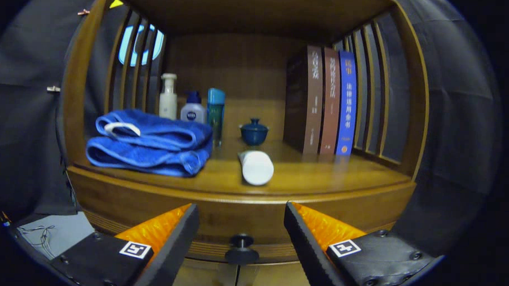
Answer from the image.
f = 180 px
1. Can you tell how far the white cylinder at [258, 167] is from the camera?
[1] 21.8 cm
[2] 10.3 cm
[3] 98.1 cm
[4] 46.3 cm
1
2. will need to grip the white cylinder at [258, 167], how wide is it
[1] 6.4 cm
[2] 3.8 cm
2
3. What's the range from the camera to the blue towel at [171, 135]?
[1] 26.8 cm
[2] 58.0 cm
1
